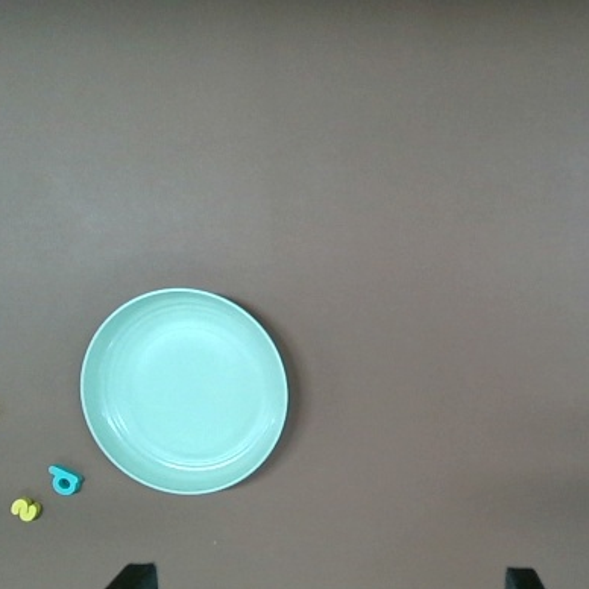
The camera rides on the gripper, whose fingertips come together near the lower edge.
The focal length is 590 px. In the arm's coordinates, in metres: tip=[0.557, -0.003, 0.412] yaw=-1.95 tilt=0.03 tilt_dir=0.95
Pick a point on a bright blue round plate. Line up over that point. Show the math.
Bright blue round plate: pixel (184, 380)
Going straight down, the gripper lands at: (372, 382)
Error right in the image ~ -0.184 m
Error up in the image ~ 0.004 m
Image right, in the arm's axes = (cos(yaw), sin(yaw)) = (cos(-1.95), sin(-1.95)) = (-0.370, -0.929)
Image up, in the arm's axes = (-sin(yaw), cos(yaw)) = (0.929, -0.370)
Move = error right * image right + error up * image up = -0.184 * (-0.370, -0.929) + 0.004 * (0.929, -0.370) = (0.072, 0.169) m
Target = tip + move = (0.557, -0.003) + (0.072, 0.169) = (0.629, 0.166) m
Length of the move = sqrt(0.072**2 + 0.169**2) = 0.184 m
Already lined up (within 0.02 m)? 0.184 >= 0.02, so no
